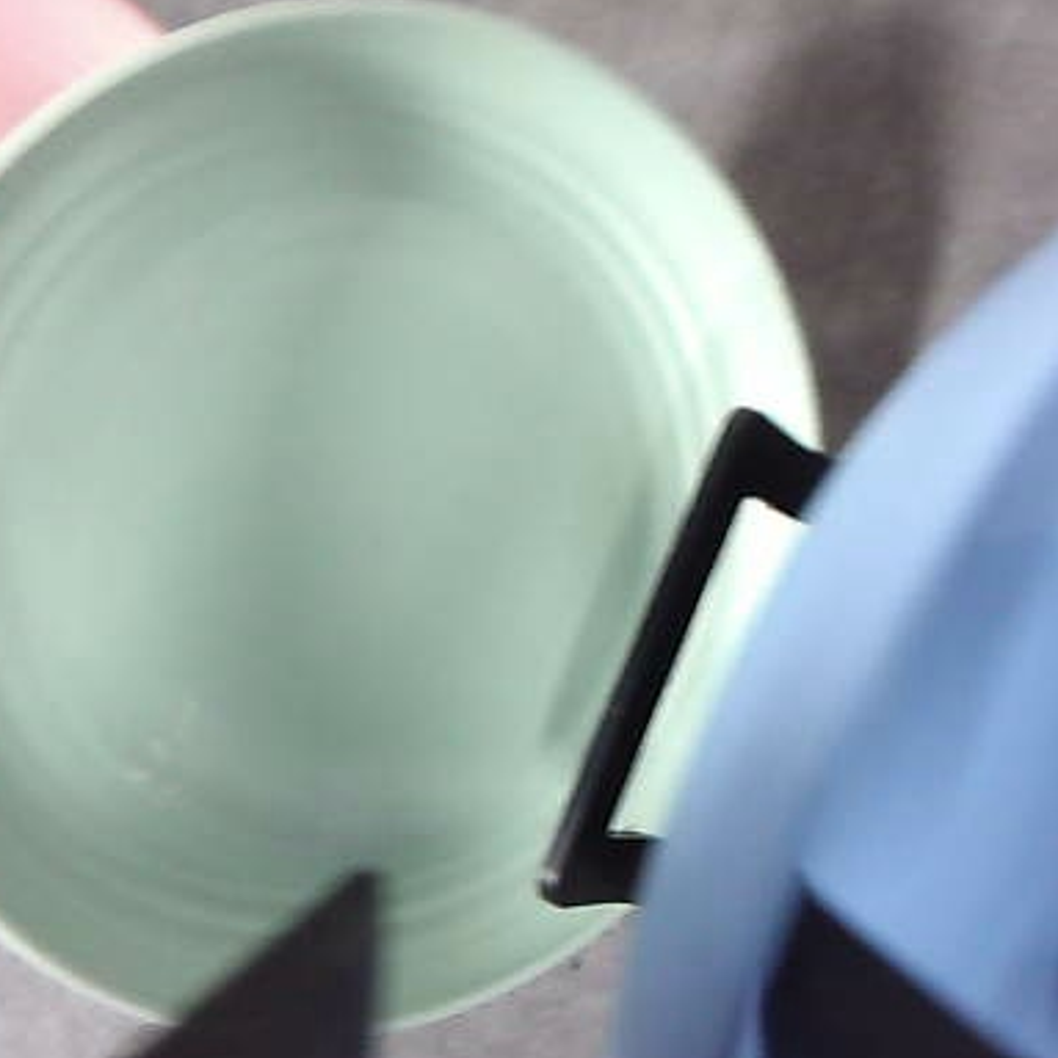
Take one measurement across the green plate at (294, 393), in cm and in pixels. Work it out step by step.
Physical size ~ 19.0 cm
Opposite edges: (88, 988), (494, 20)
Size in pixels = sqrt((494 - 88)**2 + (988 - 20)**2) = 1050 px
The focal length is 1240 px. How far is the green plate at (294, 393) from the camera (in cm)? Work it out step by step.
Depth = focal length * physical size / size in pixels = 1240 * 19.0 / 1050 = 22.4 cm
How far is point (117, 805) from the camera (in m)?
0.24
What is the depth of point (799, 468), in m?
0.26
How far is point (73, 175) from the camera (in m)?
0.20
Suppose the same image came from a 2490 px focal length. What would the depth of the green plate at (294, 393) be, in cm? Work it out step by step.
Depth = focal length * physical size / size in pixels = 2490 * 19.0 / 1050 = 45.1 cm
